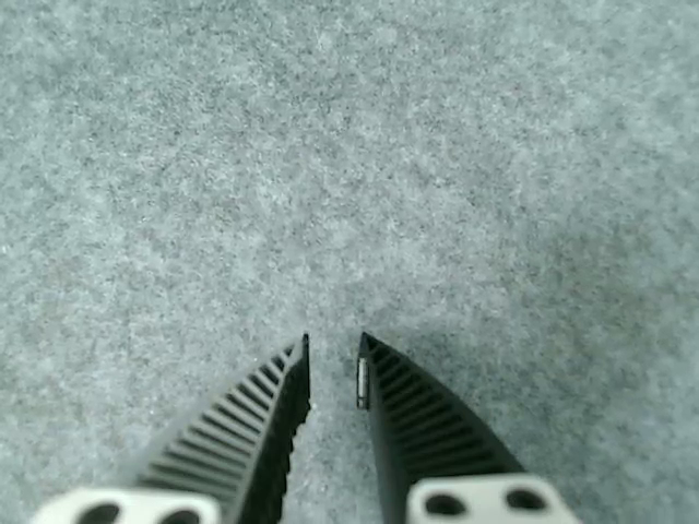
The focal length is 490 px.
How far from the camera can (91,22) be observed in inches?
6.65

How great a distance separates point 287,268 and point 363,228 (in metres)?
0.028

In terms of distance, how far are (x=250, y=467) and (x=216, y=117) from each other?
0.121m

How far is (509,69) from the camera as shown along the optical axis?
0.169 metres

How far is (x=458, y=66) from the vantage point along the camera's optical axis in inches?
6.63

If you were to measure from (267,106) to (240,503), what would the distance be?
0.420ft

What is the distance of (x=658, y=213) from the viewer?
16.3cm

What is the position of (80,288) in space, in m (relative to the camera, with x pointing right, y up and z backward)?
(-0.086, -0.008, -0.158)

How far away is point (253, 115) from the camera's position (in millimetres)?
166

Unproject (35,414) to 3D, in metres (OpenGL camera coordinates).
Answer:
(-0.097, -0.047, -0.153)

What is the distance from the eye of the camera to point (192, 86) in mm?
167

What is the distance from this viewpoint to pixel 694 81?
0.170 metres

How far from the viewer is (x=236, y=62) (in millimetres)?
168

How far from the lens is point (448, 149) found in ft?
0.542

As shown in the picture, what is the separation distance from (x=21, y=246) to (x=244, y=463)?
0.400ft

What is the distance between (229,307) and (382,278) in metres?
0.050

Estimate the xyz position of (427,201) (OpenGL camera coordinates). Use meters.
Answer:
(0.026, 0.020, -0.163)

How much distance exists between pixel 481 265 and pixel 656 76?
0.091m
